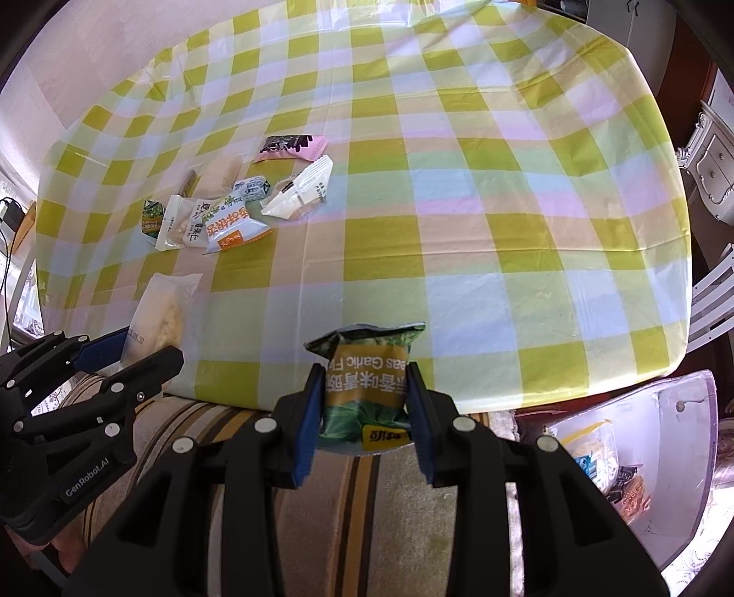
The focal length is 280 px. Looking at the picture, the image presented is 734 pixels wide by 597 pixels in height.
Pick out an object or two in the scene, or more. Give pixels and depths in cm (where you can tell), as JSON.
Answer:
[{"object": "green pea snack packet", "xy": [367, 381], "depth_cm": 10.7}, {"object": "clear plastic bin", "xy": [642, 459]}]

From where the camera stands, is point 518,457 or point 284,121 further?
point 284,121

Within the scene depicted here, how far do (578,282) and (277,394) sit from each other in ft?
0.772

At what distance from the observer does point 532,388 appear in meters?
0.152

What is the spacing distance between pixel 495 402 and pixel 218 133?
0.470 meters

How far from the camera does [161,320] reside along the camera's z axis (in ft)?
0.420

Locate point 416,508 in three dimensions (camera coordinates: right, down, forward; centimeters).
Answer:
(2.4, 9.8, 10.8)

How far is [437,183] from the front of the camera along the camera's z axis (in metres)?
0.227

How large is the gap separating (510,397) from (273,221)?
0.748 feet

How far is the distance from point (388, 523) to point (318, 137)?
0.314 meters

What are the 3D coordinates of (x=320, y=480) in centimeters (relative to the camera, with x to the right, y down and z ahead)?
(-2.3, 8.9, 12.0)

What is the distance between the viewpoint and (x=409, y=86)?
0.301 m

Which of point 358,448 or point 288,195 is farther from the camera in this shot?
point 288,195

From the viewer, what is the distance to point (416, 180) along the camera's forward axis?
23.0 cm

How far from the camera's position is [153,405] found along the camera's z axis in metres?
0.161

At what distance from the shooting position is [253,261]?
21.5cm

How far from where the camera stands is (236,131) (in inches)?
12.58

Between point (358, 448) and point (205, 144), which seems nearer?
point (358, 448)
